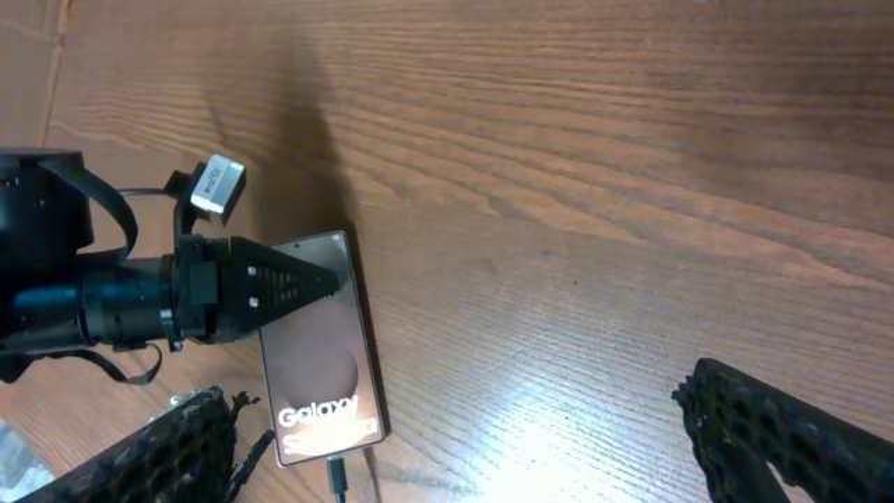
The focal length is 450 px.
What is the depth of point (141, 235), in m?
0.53
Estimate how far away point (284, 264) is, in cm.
31.3
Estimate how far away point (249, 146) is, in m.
0.44
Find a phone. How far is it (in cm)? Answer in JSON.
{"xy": [314, 344], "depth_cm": 34.8}
